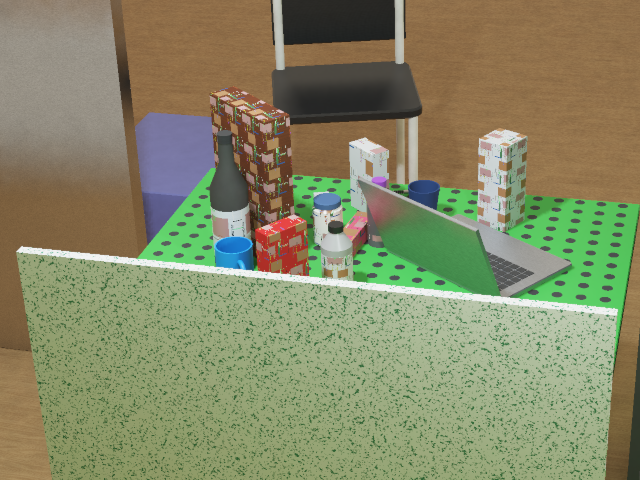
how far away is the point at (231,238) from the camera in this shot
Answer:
2.69 m
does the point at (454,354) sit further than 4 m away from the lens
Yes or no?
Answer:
No
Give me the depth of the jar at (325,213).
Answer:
2.81 m
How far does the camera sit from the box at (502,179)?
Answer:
2.83 m
